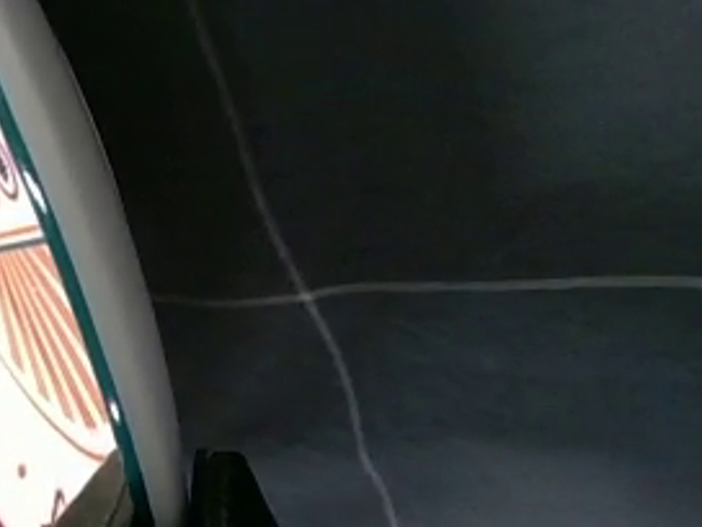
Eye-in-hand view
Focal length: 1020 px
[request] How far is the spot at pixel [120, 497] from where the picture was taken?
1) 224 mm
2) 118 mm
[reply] 2
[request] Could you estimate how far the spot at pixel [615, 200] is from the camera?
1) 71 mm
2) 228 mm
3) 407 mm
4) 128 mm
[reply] 4
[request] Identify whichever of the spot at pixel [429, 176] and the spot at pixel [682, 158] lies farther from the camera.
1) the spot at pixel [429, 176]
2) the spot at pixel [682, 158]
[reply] 1
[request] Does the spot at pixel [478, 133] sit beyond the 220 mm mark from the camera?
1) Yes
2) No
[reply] 2
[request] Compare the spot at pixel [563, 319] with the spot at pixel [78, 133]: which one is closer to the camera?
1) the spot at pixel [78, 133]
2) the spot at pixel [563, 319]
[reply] 1
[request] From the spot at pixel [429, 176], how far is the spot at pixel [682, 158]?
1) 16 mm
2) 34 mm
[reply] 2
